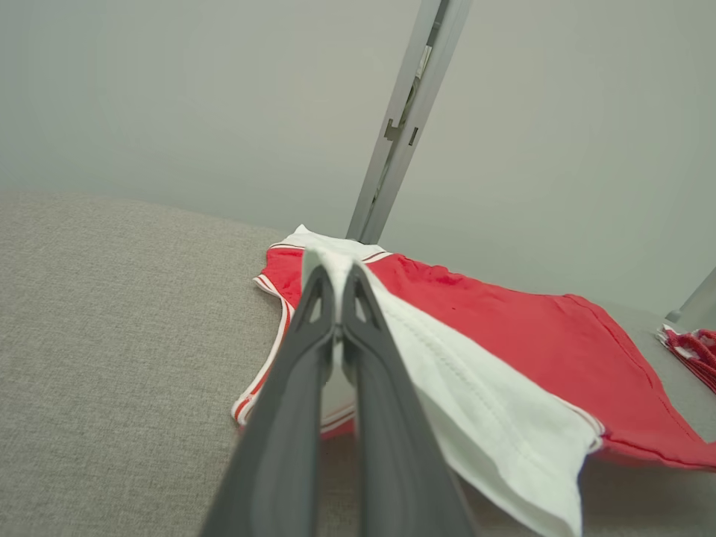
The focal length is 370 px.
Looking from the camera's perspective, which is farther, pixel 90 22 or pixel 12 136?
pixel 12 136

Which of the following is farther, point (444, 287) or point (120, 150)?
point (120, 150)

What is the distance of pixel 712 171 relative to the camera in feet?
2.837

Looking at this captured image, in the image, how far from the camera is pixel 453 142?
0.726 metres

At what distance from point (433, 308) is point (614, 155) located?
0.694 metres

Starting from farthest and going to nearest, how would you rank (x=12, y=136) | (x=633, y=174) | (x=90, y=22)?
(x=633, y=174), (x=12, y=136), (x=90, y=22)

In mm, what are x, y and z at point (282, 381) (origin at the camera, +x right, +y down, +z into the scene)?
(-14, 21, 68)

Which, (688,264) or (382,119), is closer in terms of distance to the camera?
(382,119)

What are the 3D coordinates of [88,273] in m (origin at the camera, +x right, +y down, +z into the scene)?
(-0.225, 0.004, 0.282)

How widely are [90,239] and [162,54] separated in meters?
0.413

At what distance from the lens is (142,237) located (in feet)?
1.145

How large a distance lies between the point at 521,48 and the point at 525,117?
0.126m

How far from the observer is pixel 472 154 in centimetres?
74.5

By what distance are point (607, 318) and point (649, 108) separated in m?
0.581

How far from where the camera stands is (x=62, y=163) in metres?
0.613

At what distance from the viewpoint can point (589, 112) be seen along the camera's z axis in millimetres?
740

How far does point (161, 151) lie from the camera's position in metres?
0.636

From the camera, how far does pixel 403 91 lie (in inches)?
25.96

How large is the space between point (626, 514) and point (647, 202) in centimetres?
86.4

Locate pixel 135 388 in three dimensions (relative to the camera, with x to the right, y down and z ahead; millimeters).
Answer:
(-139, 75, 216)

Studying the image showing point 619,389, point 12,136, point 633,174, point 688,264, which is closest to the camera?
point 619,389

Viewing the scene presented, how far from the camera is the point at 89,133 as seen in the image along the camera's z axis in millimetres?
597

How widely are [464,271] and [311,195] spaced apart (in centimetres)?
42.0
